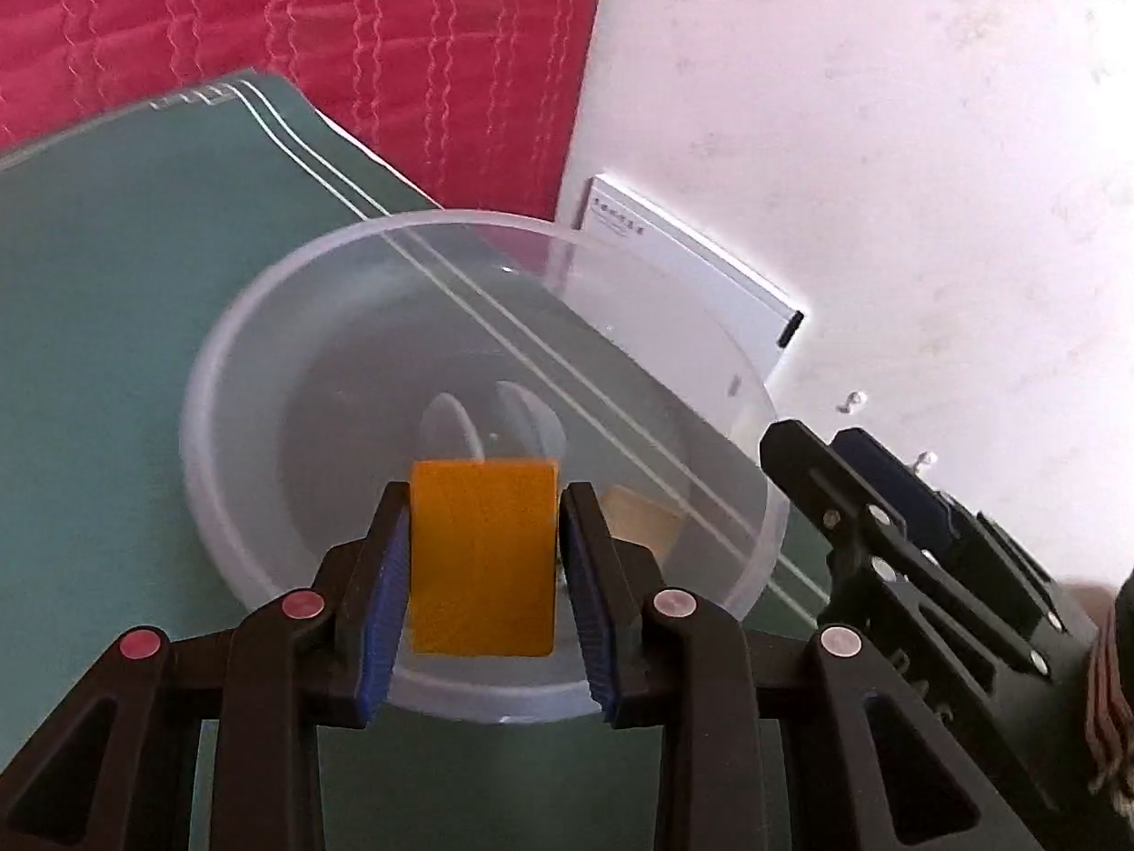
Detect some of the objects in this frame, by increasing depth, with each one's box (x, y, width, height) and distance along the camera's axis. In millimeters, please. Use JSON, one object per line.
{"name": "wooden block", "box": [600, 486, 85, 80], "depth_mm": 179}
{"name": "clear plastic bowl", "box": [182, 211, 605, 511], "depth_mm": 242}
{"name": "white rectangular box", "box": [565, 174, 239, 230], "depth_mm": 739}

